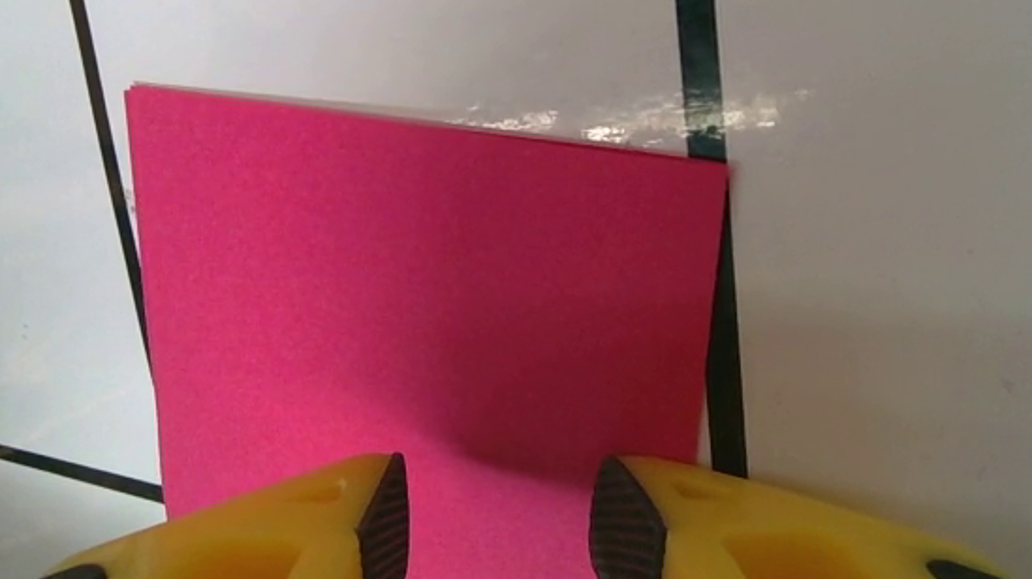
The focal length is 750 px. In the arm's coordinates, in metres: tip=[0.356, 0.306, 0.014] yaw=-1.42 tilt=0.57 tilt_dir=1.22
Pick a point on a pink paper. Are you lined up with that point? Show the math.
Pink paper: pixel (461, 299)
Going straight down, the gripper lands at: (525, 474)
Offset right in the picture ≈ -0.009 m
Offset up in the picture ≈ 0.023 m
Picture right, in the arm's axes = (cos(yaw), sin(yaw)) = (cos(-1.42), sin(-1.42)) = (0.150, -0.989)
Picture up, in the arm's axes = (-sin(yaw), cos(yaw)) = (0.989, 0.150)
Move = offset right × picture right + offset up × picture up = -0.009 × (0.150, -0.989) + 0.023 × (0.989, 0.150) = (0.021, 0.012) m
Target = tip + move = (0.356, 0.306) + (0.021, 0.012) = (0.377, 0.318) m
Distance to move = √(0.021² + 0.012²) = 0.024 m
Lined up (within 0.02 m)? 0.024 ≥ 0.02, so no
